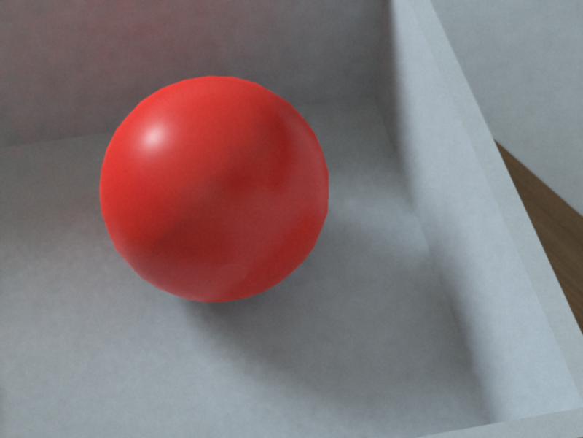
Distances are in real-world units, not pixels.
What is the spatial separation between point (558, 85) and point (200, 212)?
1.37 meters

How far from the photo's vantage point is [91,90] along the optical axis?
0.36m

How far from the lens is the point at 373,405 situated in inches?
11.81

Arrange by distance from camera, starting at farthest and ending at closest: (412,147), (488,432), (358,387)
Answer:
(412,147), (358,387), (488,432)

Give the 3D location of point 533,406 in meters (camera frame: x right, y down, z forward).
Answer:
(0.066, 0.052, 0.255)

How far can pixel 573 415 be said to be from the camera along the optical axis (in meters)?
0.22

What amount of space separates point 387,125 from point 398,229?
51mm

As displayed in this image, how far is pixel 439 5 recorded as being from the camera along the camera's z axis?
5.485 feet

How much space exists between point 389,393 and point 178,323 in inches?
2.99

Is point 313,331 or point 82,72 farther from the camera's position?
point 82,72

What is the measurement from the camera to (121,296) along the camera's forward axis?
0.33 m

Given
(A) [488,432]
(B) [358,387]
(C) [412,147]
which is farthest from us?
(C) [412,147]

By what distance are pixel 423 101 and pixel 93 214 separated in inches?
5.12

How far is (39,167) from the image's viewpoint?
36.6 cm

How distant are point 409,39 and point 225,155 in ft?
0.30

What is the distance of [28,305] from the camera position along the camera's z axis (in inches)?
12.80

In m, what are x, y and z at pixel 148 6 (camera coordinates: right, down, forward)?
(-0.052, -0.076, 0.335)

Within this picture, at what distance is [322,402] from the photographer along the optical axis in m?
0.30

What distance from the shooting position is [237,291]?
297 mm

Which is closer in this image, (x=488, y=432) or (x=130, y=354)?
(x=488, y=432)

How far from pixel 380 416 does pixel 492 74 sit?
1332 millimetres

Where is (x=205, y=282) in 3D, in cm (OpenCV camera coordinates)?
(-2.7, 2.0, 28.9)

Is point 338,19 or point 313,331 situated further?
point 338,19
